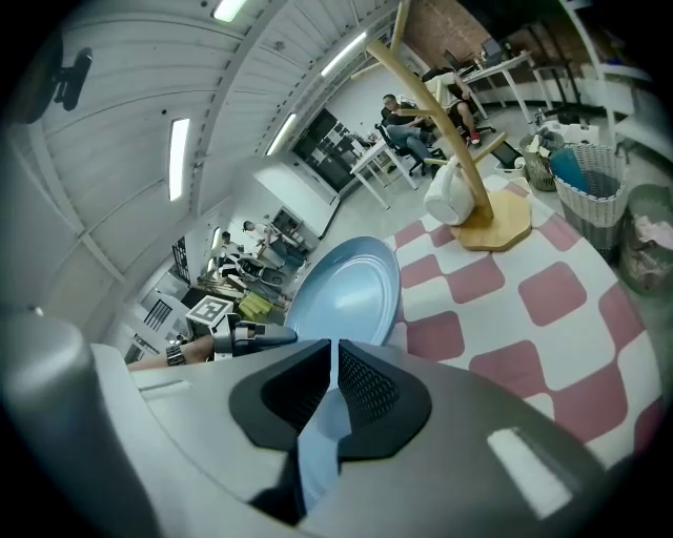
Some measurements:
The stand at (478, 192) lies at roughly 0.20 m from the camera.
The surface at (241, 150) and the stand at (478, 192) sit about 4.29 m from each other.
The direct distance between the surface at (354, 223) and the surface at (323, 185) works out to 3.06 m.
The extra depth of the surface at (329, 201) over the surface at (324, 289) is 4.67 m.
